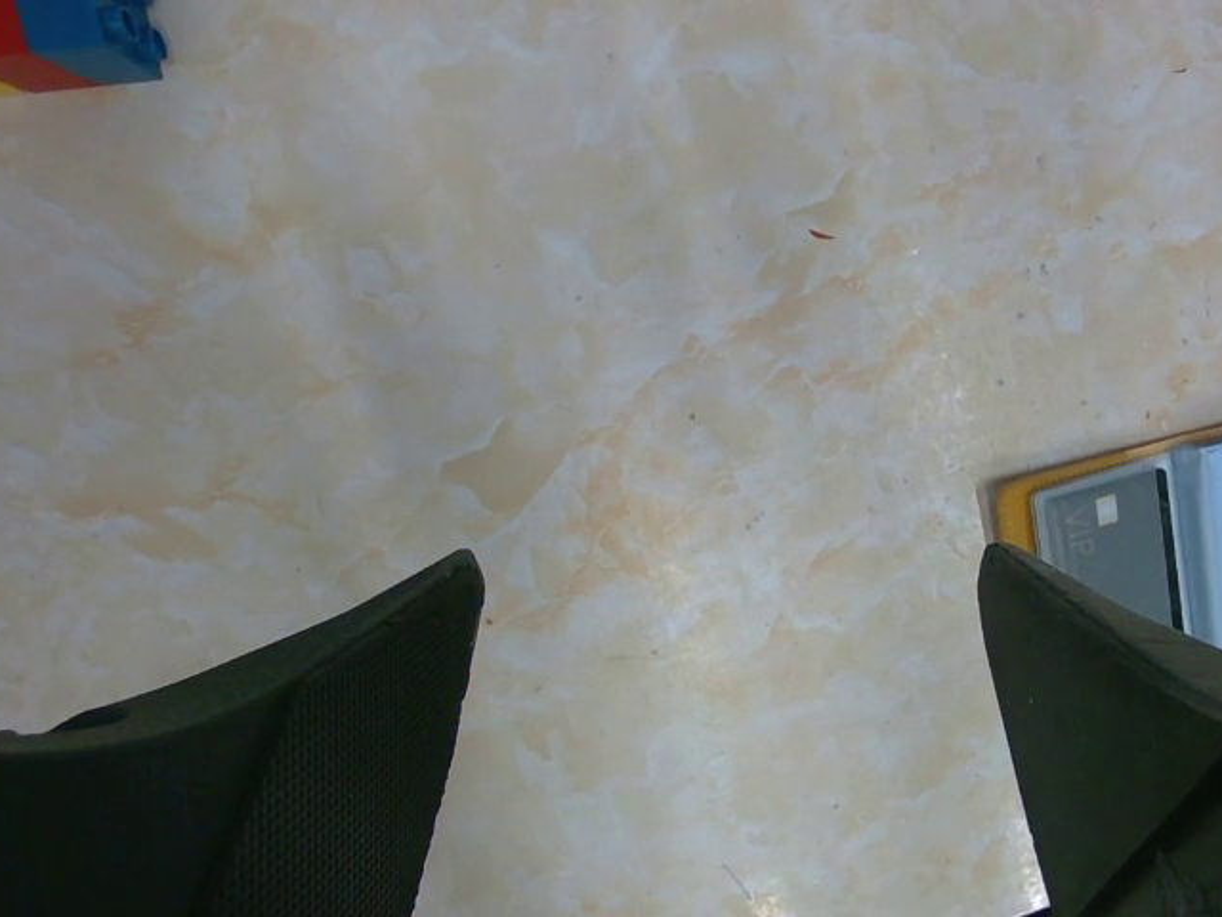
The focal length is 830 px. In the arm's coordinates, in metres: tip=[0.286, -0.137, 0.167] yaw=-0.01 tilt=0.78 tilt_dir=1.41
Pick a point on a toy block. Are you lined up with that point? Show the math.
Toy block: pixel (4, 48)
Going straight down, the gripper lands at: (673, 472)
Gap right in the image ≈ -0.185 m
Gap up in the image ≈ 0.122 m
Image right, in the arm's axes = (cos(yaw), sin(yaw)) = (cos(-0.01), sin(-0.01)) = (1.000, -0.010)
Image up, in the arm's axes = (-sin(yaw), cos(yaw)) = (0.010, 1.000)
Move = gap right × image right + gap up × image up = -0.185 × (1.000, -0.010) + 0.122 × (0.010, 1.000) = (-0.184, 0.124) m
Target = tip + move = (0.286, -0.137) + (-0.184, 0.124) = (0.102, -0.013) m
Length of the move = √((-0.184)² + 0.124²) = 0.222 m
Lined up (within 0.02 m)? 0.222 ≥ 0.02, so no
